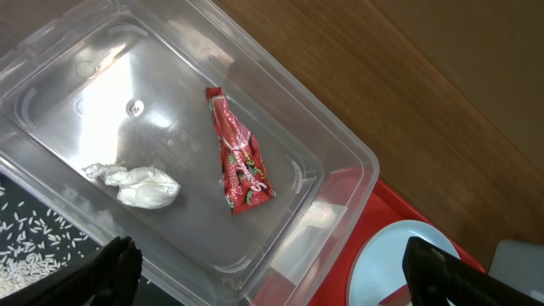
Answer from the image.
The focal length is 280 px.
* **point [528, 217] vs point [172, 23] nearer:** point [172, 23]
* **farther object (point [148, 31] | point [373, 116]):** point [373, 116]
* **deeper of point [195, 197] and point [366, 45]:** point [366, 45]
